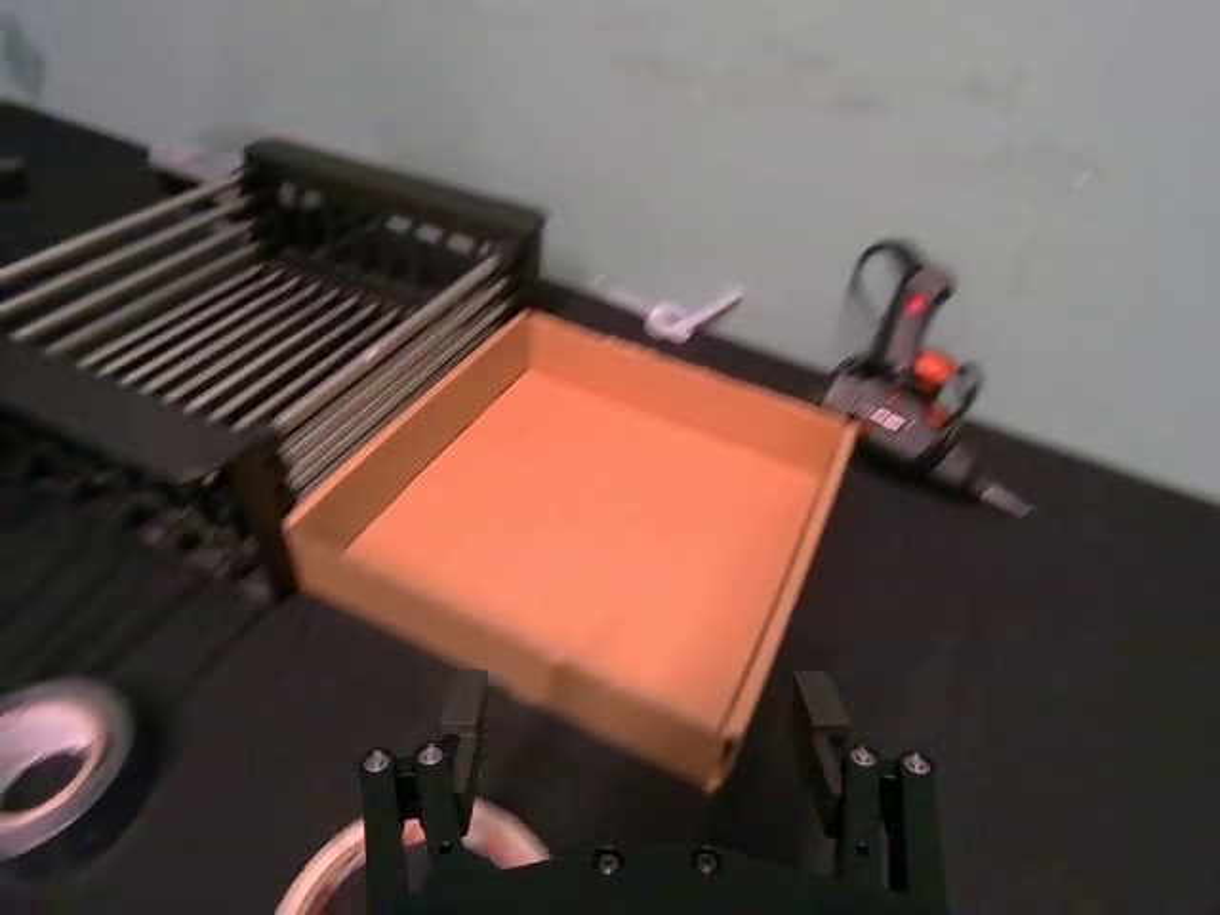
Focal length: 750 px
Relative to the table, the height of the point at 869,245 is 8.6cm.
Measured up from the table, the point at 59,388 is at 8.3cm.
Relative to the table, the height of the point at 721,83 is 14.9cm.
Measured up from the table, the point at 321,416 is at 6.1cm.
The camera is 27.4cm above the table.
